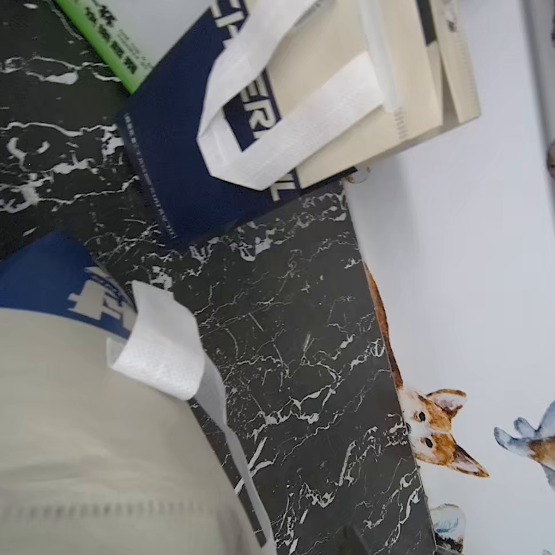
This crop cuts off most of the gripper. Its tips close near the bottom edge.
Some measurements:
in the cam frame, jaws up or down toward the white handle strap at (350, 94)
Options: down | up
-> up
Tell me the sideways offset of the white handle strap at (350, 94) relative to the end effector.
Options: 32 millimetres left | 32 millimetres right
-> 32 millimetres right
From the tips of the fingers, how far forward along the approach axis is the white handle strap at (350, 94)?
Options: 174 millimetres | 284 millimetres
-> 174 millimetres
